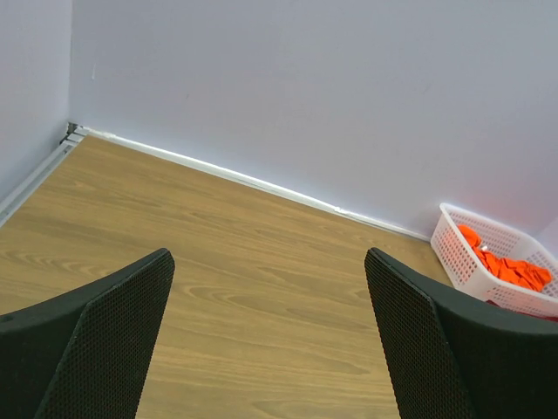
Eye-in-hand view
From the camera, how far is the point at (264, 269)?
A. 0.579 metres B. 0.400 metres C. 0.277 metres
A. 0.579 metres
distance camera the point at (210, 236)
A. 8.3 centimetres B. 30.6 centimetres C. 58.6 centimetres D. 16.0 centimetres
C. 58.6 centimetres
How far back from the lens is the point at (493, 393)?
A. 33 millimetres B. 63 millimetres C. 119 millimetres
B. 63 millimetres
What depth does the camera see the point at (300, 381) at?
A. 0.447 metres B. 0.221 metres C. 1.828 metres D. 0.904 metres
A. 0.447 metres
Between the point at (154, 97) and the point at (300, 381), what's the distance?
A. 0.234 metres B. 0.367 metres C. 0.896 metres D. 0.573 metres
D. 0.573 metres
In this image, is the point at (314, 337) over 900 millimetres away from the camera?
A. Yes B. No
B. No
